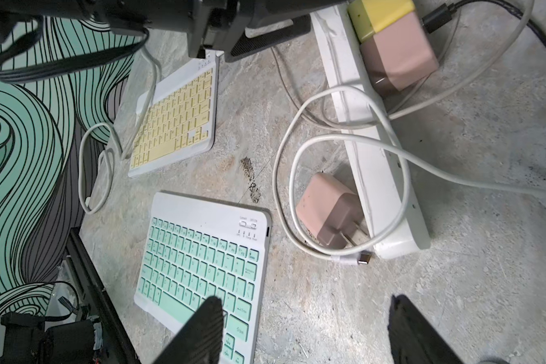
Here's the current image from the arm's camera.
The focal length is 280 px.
**Question:** what correction lines the end effector up with the white power strip at (376,167)? horizontal and vertical
Reply in plain English.
**Answer:** In its own frame, the gripper should go toward the white power strip at (376,167) by 4.7 cm to the right and 0.3 cm up.

**Question:** what correction lines the end effector up with the yellow charger at (384,3)? horizontal and vertical
Reply in plain English.
**Answer:** In its own frame, the gripper should go toward the yellow charger at (384,3) by 6.3 cm to the right and 8.9 cm up.

**Question:** Sideways move to line up with the keyboard at (207,244), please. Reply in plain English.
**Answer:** The side offset from the fingertips to the keyboard at (207,244) works out to 11.2 cm to the left.

**Question:** Range to the yellow charger at (384,3)? Reply in plain English.
**Answer:** The yellow charger at (384,3) appears at a camera distance of 21.3 cm.

